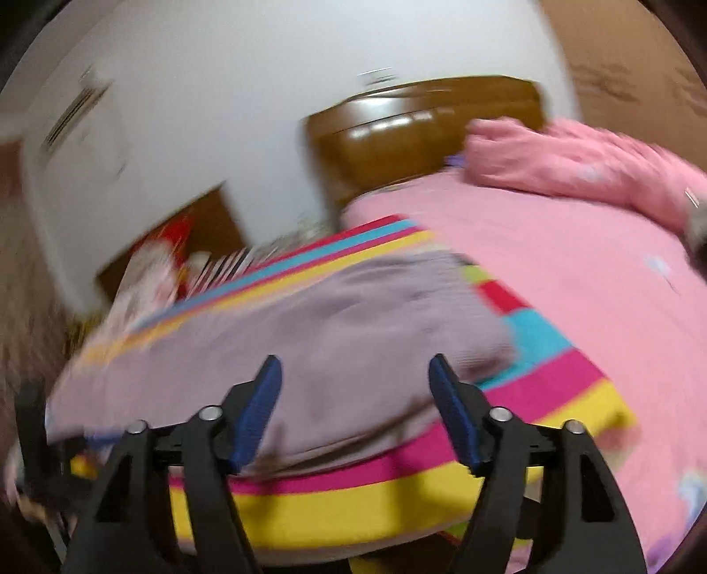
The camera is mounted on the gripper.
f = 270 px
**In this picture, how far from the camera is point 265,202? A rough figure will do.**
1.6 m

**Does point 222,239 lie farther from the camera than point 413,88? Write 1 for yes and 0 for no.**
1

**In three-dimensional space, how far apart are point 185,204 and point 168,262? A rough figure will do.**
0.5 m

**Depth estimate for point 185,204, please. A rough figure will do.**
1.5 m

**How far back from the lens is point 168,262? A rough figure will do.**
1.2 m

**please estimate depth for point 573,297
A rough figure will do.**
0.3 m

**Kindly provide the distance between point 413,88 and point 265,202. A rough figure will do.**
1.2 m

